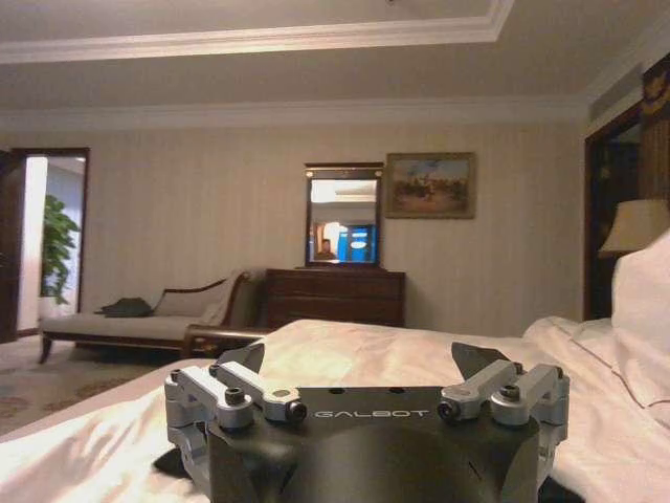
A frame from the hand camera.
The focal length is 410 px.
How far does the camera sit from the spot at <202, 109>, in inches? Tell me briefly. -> Looking through the camera, the spot at <202, 109> is about 153.0 inches away.
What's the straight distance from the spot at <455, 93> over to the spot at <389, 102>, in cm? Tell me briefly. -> The 3D distance between the spot at <455, 93> and the spot at <389, 102> comes to 56.4 centimetres.
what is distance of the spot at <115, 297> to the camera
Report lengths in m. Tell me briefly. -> In camera coordinates, the spot at <115, 297> has a depth of 3.892 metres.
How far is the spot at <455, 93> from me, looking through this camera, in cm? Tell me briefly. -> The camera is separated from the spot at <455, 93> by 346.8 centimetres.
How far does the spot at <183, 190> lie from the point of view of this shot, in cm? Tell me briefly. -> The depth of the spot at <183, 190> is 386.9 centimetres.
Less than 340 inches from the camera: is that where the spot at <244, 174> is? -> Yes
